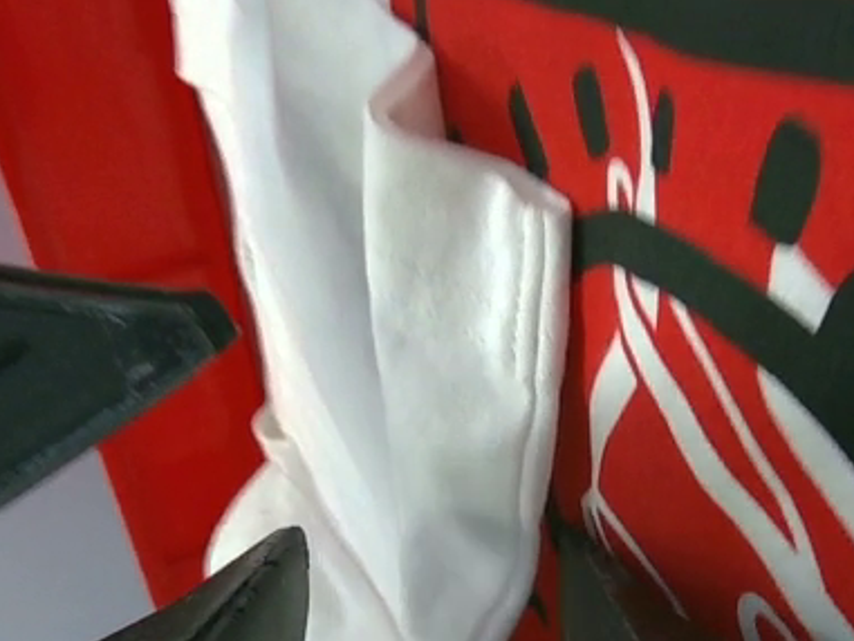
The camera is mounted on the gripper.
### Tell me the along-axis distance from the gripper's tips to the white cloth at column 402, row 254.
3.0 cm.

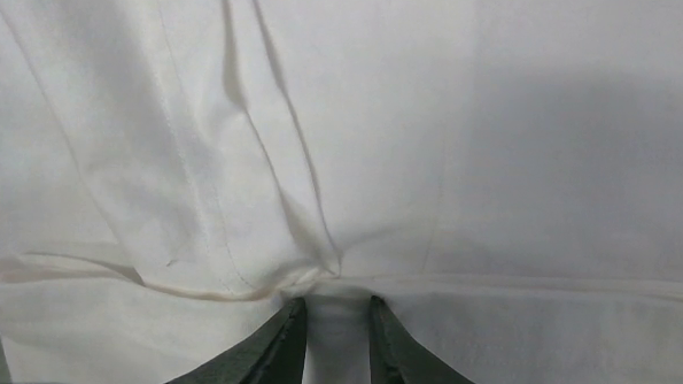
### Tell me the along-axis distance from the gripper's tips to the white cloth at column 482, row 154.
2.7 cm.

